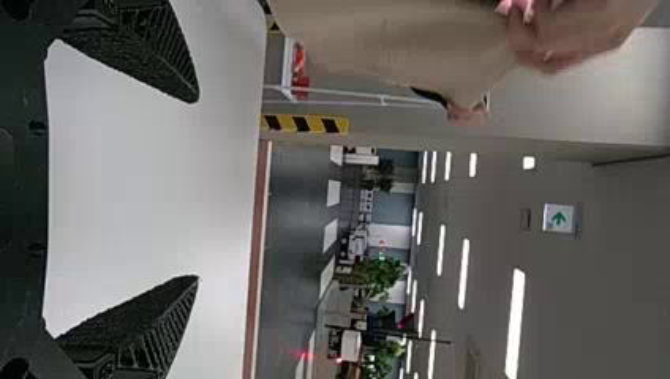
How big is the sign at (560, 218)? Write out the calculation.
Actual size ≈ 23.4 cm
Opposite edges: (545, 217), (574, 220)
Size in pixels = √((574 - 545)² + (220 - 217)²) = 29 px
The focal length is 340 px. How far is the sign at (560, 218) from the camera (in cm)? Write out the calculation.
Depth = focal length · actual size / size in pixels = 340 · 23.4 / 29 = 274.3 cm
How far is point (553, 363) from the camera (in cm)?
304.1
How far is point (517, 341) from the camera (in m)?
3.784
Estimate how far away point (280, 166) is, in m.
3.578
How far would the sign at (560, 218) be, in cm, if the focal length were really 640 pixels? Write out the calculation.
Depth = focal length · actual size / size in pixels = 640 · 23.4 / 29 = 516.4 cm
